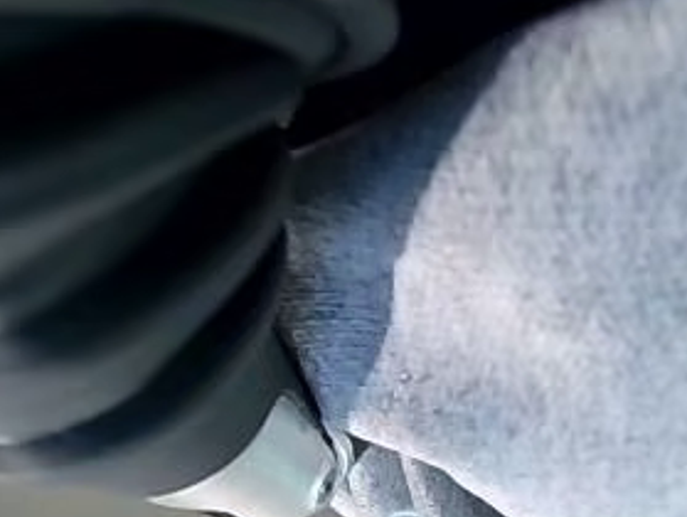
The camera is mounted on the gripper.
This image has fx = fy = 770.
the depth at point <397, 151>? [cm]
8.8 cm
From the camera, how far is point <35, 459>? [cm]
7.0 cm
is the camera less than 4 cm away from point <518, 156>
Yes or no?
no
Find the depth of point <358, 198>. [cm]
8.9 cm
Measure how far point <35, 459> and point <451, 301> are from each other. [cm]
4.6 cm
